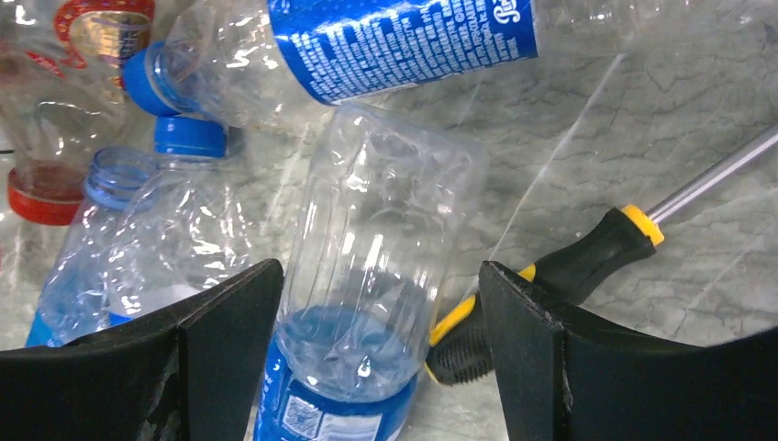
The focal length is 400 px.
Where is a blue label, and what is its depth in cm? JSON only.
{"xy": [363, 46], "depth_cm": 11.8}
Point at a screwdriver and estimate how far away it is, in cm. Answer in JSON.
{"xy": [625, 238], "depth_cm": 13.9}
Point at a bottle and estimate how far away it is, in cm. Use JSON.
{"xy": [72, 316], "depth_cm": 21.2}
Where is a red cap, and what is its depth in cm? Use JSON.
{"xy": [44, 210], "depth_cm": 21.1}
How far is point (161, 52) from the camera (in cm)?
17.0
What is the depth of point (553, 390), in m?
0.079
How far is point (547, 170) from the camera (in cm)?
15.9
